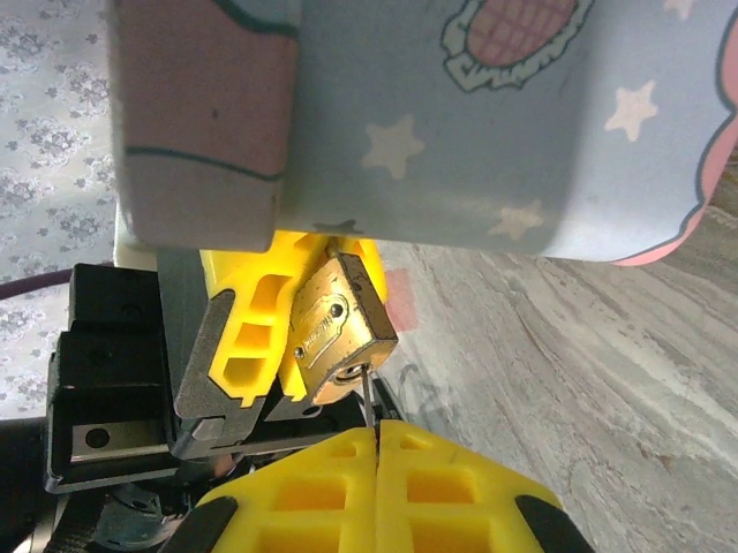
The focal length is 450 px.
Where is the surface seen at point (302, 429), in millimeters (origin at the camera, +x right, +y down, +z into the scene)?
(-23, 52, 154)

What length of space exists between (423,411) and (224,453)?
0.831 feet

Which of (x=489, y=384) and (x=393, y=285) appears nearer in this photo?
(x=489, y=384)

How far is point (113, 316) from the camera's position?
0.14 m

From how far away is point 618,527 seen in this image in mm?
145

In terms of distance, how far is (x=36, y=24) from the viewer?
553mm

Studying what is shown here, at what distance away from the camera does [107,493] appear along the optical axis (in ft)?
0.58

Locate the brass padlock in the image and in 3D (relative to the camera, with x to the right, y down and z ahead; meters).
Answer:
[336,328], at (-0.008, 0.012, 0.106)

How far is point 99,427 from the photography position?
0.420 ft

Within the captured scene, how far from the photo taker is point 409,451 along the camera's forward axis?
78 mm

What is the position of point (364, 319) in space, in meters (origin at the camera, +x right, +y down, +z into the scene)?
(-0.001, 0.010, 0.101)

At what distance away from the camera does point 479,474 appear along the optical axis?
0.07m

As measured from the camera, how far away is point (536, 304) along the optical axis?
6.63 inches

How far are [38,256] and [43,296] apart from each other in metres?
0.06

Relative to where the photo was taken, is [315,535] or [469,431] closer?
[315,535]

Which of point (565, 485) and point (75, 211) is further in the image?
point (75, 211)

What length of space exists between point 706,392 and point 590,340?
39mm

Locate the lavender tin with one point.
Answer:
(461, 115)

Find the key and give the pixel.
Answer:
(366, 398)

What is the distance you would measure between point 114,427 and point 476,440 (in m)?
0.19
